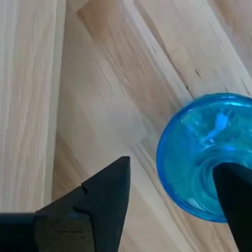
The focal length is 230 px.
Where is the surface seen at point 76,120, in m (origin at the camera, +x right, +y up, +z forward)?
(-0.042, 0.005, 0.202)

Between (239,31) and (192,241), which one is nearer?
(239,31)

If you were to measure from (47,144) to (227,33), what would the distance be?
151mm

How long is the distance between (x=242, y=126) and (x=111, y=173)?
75mm

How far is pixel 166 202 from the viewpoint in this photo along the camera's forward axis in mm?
202

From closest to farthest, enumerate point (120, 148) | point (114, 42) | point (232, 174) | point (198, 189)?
point (232, 174) → point (198, 189) → point (114, 42) → point (120, 148)

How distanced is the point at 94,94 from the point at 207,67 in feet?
0.30

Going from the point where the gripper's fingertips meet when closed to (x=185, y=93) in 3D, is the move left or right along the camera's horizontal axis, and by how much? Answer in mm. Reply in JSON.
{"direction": "right", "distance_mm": 21}

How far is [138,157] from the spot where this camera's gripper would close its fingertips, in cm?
9.1

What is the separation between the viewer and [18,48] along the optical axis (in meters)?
0.15

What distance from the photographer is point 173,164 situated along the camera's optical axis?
0.376 feet

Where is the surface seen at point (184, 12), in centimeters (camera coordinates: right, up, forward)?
(4.1, 7.9, 15.3)

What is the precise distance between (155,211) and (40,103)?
13.5 centimetres

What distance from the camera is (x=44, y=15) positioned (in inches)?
5.44

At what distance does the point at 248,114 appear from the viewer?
11.4cm

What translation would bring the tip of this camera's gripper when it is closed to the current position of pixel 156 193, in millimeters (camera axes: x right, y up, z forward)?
(3, -42, 95)

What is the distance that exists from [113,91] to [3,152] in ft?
0.30

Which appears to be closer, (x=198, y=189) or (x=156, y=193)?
(x=198, y=189)

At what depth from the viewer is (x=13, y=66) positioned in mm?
151

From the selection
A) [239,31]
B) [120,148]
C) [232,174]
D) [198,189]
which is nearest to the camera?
[232,174]

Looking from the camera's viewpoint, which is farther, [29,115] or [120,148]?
[120,148]

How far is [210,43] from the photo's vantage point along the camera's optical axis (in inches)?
6.08

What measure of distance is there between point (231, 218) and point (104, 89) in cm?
13.3

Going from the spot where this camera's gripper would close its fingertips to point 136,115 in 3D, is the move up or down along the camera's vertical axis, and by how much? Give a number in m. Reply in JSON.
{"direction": "up", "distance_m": 0.027}

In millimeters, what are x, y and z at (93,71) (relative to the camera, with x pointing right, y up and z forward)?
(-25, 43, 185)

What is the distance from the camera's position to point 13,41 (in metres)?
0.15

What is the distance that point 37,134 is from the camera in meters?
0.16
